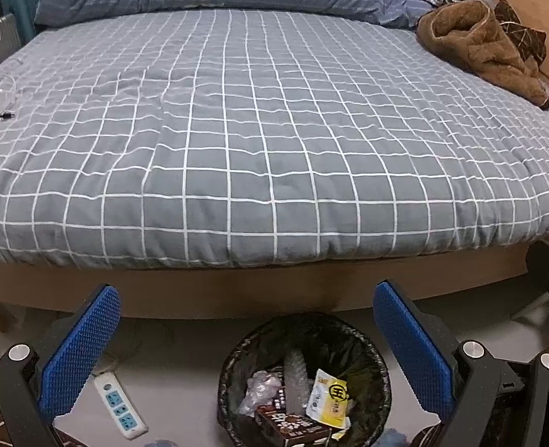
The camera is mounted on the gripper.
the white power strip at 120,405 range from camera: 571 millimeters
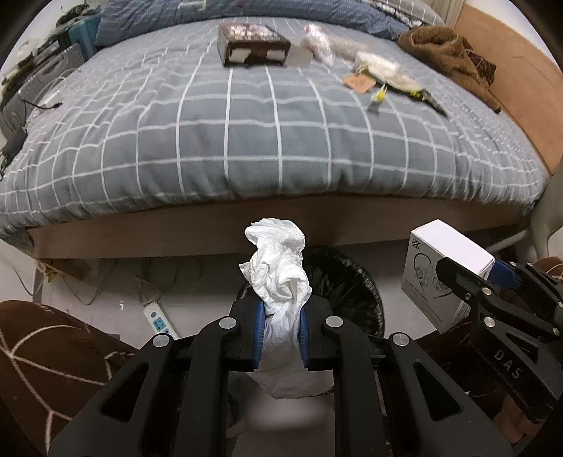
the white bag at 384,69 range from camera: 214 millimeters
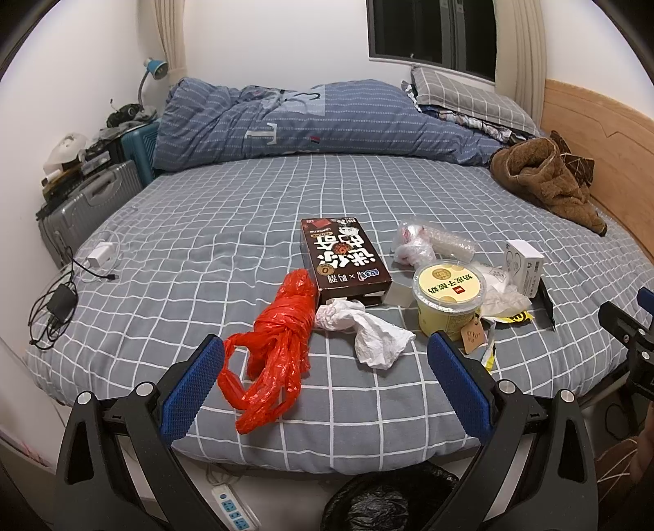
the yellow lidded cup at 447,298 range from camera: 237 millimeters
